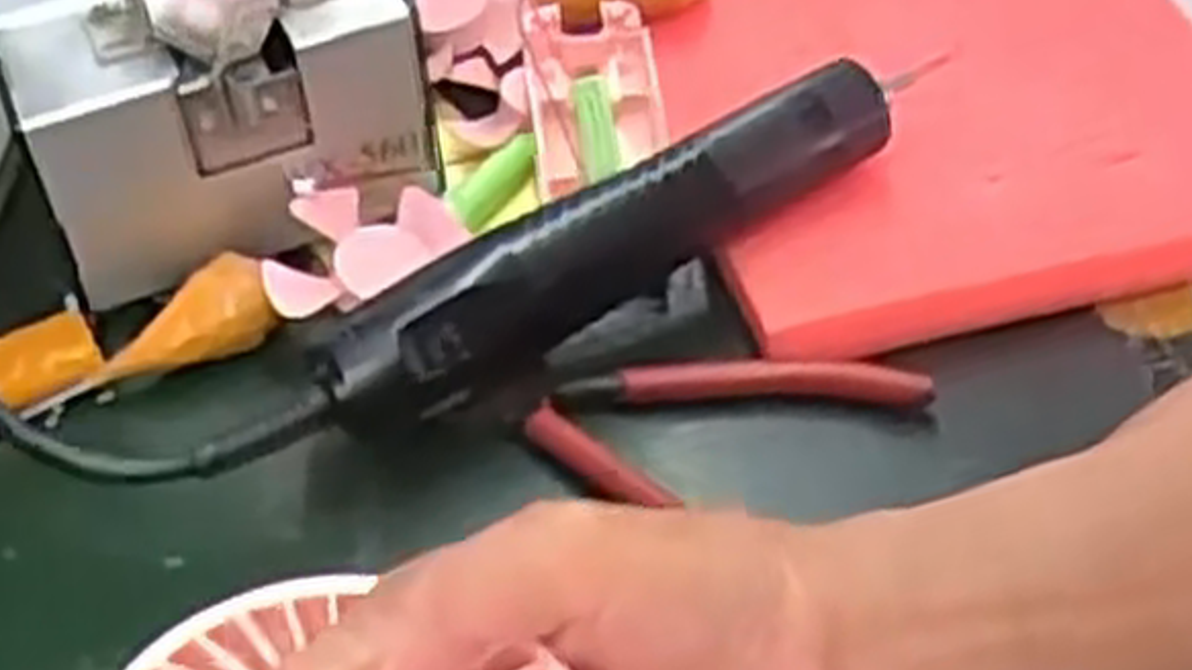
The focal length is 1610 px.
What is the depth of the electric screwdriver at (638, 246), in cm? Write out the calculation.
Edges: (323, 394), (889, 111)
Real size across the view ≈ 19.3 cm
Apparent size = √((889 - 323)² + (394 - 111)²) = 633 px
Distance = focal length · real size / apparent size = 1610 · 19.3 / 633 = 49.1 cm
